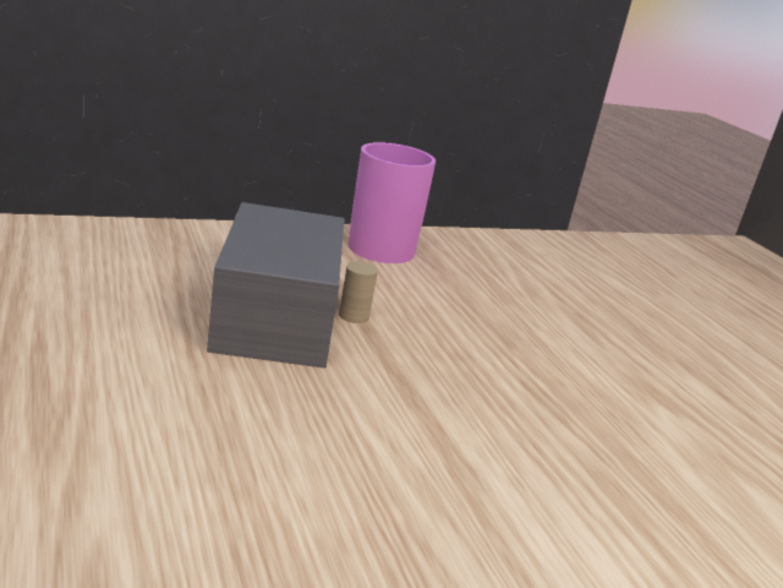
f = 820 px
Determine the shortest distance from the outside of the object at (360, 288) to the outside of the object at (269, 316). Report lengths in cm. 0.5
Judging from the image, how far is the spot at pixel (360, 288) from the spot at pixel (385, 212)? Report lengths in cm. 11.3
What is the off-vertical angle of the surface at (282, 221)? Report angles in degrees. 90
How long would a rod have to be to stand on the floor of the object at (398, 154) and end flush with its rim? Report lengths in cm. 7.5
